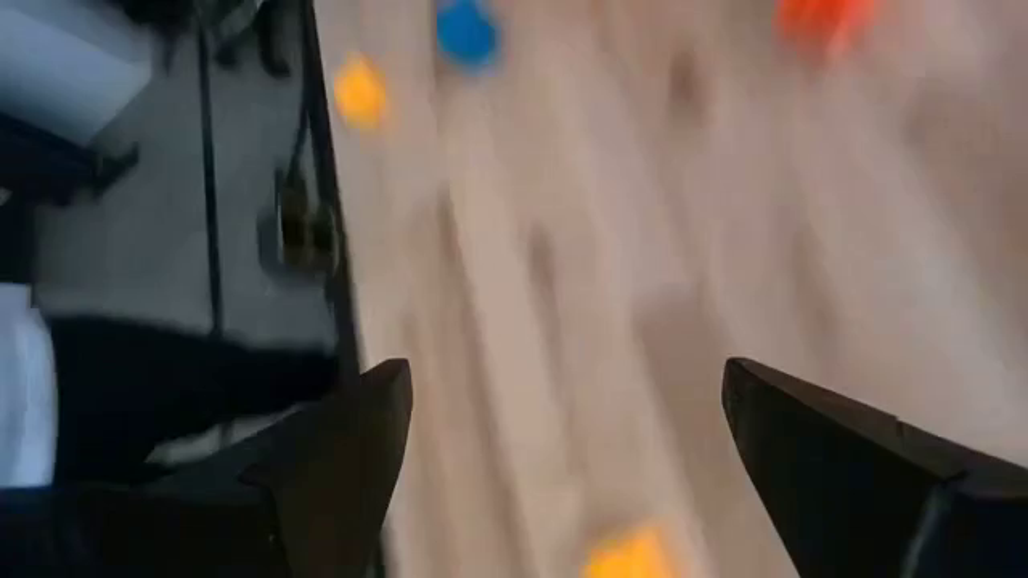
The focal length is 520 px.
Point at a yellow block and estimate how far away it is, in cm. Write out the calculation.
Location: (630, 556)
Endpoints: (591, 552), (665, 552)
Size in pixels = 665 − 591 = 74 px
True size ≈ 3.6 cm
Depth = focal length × true size / size in pixels = 520 × 3.6 / 74 = 25.3 cm
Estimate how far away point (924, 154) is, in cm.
21.2
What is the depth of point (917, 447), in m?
0.066
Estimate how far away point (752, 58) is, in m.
0.254
